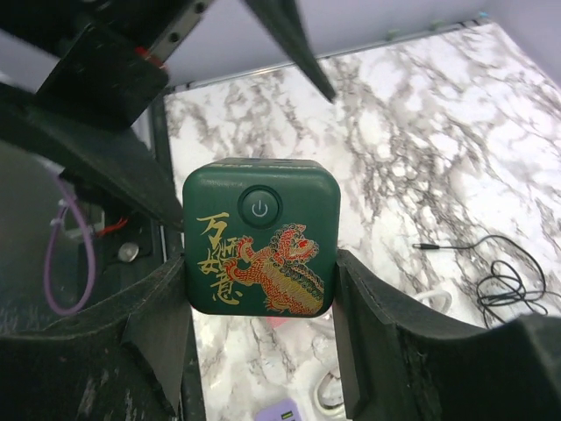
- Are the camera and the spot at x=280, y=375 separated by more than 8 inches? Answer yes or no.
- yes
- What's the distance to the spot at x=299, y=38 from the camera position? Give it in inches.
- around 5.1 inches
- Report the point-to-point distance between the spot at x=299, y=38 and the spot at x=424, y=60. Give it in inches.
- around 25.8 inches
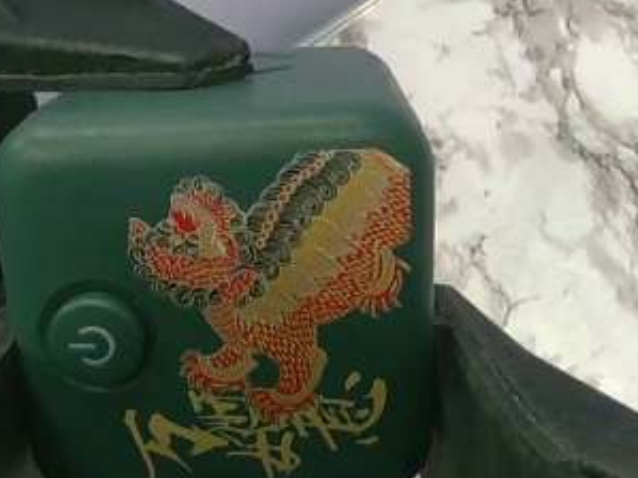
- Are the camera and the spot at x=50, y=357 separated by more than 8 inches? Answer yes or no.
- no
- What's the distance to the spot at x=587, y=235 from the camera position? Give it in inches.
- around 20.1 inches
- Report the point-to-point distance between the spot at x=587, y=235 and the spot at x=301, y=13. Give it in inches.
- around 13.8 inches
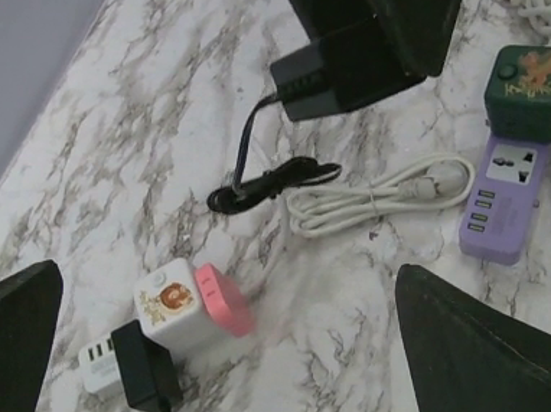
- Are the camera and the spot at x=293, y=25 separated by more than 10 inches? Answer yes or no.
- yes
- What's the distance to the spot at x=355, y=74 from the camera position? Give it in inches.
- around 7.2 inches
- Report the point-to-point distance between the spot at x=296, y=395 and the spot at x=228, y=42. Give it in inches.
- around 16.9 inches
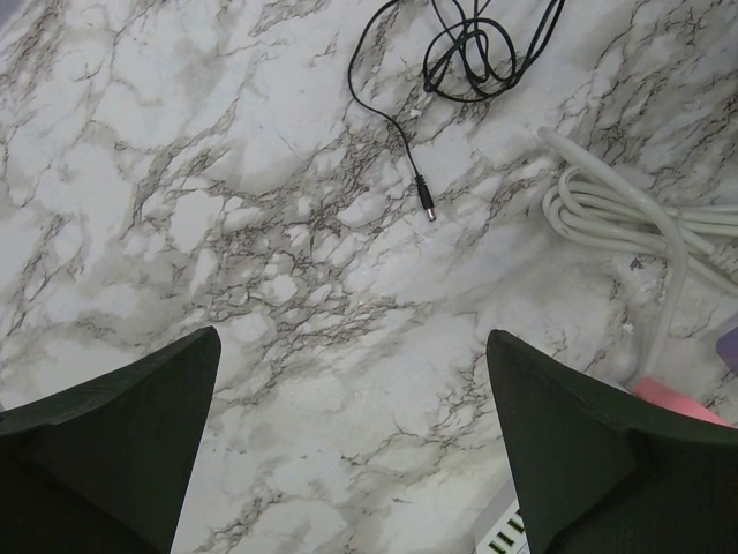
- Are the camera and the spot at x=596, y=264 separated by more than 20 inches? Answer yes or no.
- no
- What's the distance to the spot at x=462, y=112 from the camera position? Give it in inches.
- around 13.4 inches
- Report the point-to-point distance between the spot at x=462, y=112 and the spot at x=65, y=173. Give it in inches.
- around 13.9 inches
